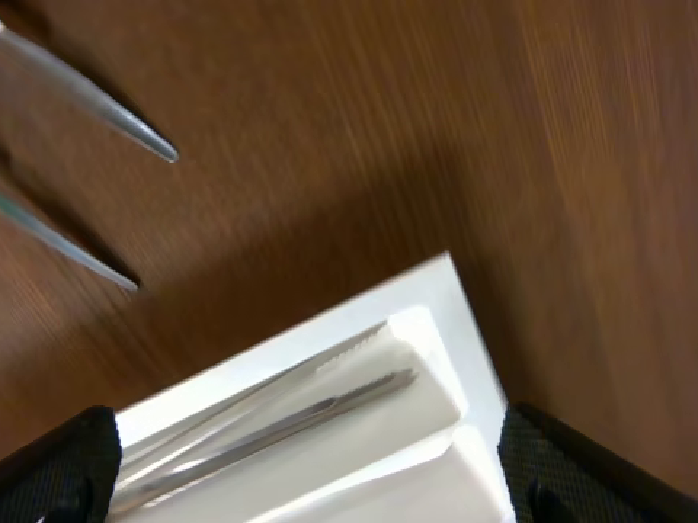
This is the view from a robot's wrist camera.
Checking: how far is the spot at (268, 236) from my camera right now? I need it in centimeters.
around 25.1 centimeters

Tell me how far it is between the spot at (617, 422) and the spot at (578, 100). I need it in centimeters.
around 22.4 centimeters

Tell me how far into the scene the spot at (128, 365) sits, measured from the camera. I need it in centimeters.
around 25.5 centimeters

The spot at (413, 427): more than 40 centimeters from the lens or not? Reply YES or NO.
NO

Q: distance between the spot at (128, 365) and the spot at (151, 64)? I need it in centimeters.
around 15.9 centimeters

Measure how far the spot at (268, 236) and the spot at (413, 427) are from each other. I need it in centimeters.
around 13.1 centimeters

